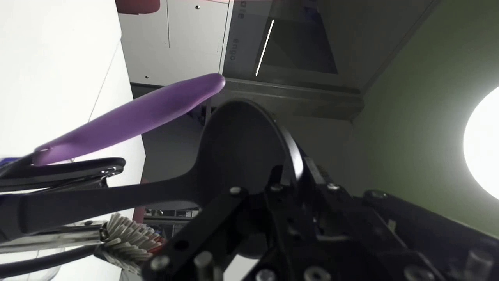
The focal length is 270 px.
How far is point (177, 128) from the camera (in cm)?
254.0
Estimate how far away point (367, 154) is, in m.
3.01
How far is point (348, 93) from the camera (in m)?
3.11
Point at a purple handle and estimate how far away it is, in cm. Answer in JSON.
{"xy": [151, 110], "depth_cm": 18.7}
